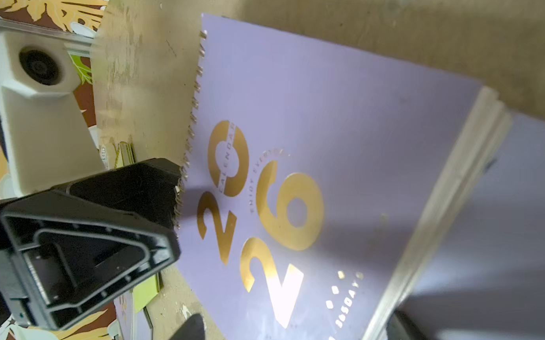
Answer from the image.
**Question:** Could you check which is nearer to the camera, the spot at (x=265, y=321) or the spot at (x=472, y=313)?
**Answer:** The spot at (x=472, y=313)

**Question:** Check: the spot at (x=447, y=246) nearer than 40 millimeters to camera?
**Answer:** No

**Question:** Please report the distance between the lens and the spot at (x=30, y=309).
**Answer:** Approx. 139 millimeters

